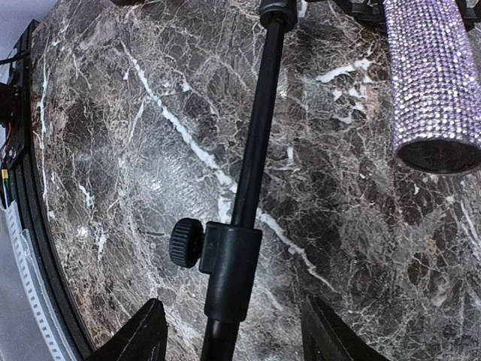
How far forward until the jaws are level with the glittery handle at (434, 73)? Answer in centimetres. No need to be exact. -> 1
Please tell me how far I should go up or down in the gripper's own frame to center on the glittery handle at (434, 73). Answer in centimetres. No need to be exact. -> up by 9
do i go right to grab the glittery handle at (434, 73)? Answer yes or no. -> yes
